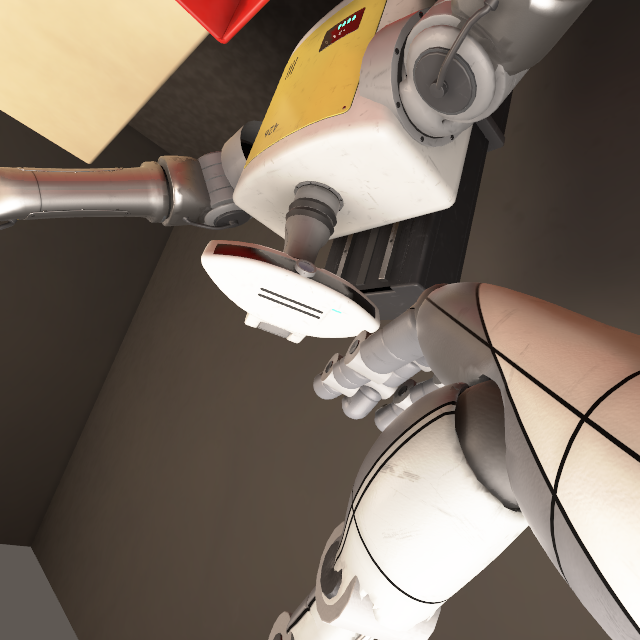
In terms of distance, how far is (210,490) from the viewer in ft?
4.170

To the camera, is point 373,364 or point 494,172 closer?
point 373,364

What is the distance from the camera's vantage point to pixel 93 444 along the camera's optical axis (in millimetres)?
2085

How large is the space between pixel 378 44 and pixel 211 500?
3.876ft

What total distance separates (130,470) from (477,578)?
1.412m

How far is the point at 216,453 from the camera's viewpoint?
1328mm

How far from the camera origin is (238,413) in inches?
52.52

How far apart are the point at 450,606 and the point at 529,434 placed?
778mm

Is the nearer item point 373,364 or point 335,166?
point 373,364

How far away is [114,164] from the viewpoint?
2437mm

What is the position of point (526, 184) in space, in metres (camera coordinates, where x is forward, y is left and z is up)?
(0.930, -0.436, 0.286)

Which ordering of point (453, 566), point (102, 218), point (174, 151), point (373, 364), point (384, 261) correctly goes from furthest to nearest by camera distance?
point (174, 151), point (102, 218), point (384, 261), point (373, 364), point (453, 566)

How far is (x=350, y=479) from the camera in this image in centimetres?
93.3

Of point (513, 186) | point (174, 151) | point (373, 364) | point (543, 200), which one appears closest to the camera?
point (373, 364)

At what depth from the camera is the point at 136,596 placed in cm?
131.2

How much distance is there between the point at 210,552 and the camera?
115.6 cm

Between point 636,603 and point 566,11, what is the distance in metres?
0.389

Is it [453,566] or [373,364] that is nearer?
[453,566]

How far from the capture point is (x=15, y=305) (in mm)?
2107

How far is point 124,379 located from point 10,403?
1.705 feet

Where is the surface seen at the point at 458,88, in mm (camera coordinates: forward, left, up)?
(393, -123, 206)

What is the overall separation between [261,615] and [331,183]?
0.912 meters

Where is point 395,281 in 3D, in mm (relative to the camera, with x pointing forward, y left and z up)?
(591, -101, 52)
